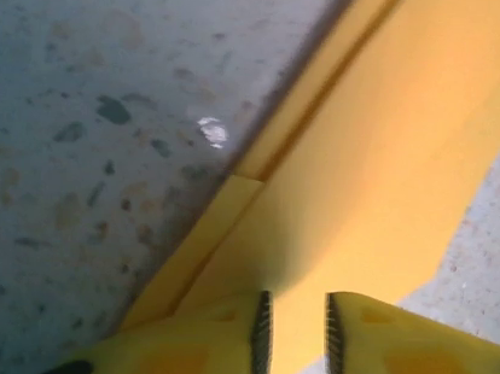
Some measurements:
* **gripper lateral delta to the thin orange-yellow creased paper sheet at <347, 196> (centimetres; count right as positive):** 1.0
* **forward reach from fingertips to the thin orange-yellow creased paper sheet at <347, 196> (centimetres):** 1.7
